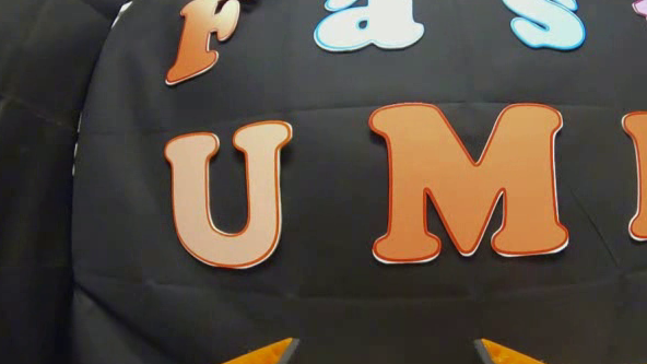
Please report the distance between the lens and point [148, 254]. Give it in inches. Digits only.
28.8
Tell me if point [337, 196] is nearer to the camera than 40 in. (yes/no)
Yes.
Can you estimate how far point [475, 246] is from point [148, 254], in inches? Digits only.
27.7
